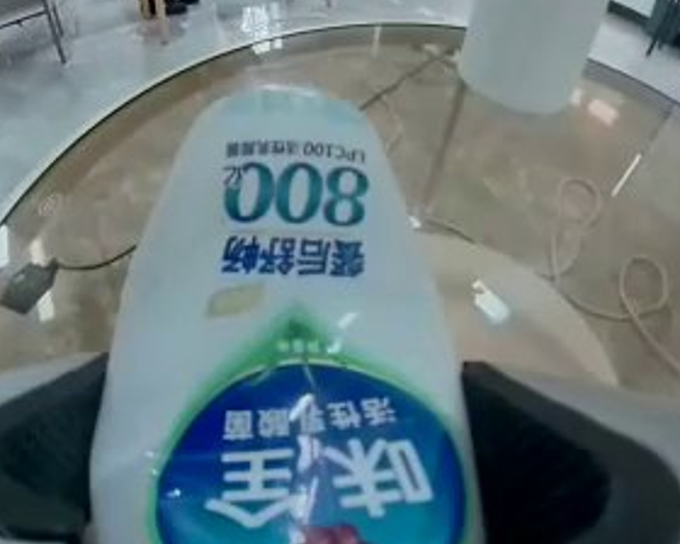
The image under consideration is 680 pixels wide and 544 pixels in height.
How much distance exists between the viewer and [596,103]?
301mm

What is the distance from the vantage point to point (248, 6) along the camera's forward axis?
155.0 cm

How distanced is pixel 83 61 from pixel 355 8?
55.83 inches

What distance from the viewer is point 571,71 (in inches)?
8.31

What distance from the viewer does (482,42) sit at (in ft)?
0.738

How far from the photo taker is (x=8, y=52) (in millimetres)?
1129

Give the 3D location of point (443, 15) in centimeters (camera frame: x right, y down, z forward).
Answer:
(62.5, -138.5, 169.7)

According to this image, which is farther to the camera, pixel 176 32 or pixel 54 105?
pixel 176 32

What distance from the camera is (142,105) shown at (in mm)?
216

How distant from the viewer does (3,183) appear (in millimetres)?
732

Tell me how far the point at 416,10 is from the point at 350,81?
194.3 cm

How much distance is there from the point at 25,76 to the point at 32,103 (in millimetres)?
285

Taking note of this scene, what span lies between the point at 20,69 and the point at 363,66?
169.3cm

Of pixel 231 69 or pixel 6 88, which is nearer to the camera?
pixel 231 69

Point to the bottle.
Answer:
(292, 382)

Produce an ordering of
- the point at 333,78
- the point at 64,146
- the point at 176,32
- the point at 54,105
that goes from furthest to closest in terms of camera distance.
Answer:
the point at 176,32 > the point at 54,105 > the point at 333,78 > the point at 64,146

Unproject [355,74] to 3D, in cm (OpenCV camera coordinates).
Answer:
(1.8, -17.6, 29.7)

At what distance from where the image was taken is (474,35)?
0.749 feet
